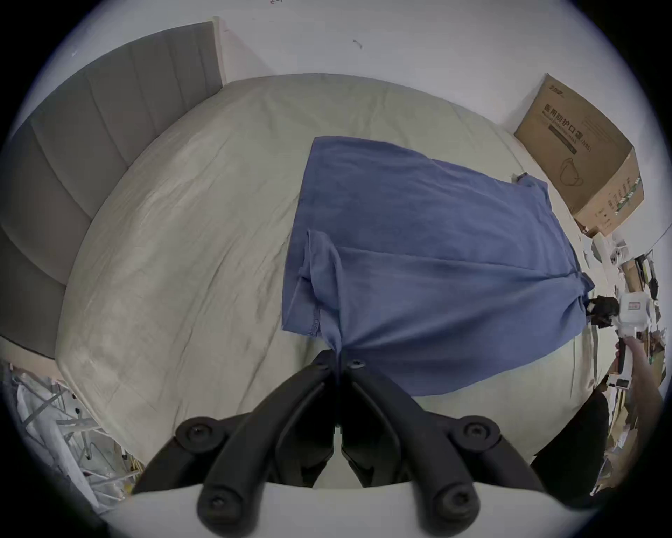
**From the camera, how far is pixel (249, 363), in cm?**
About 14.6 centimeters.

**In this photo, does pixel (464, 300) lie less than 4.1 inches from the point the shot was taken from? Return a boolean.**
False

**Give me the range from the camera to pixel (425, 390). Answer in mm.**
About 150 millimeters.

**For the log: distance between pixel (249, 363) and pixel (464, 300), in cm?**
About 21.8 centimeters.

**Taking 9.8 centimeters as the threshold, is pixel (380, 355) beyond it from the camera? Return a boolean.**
True

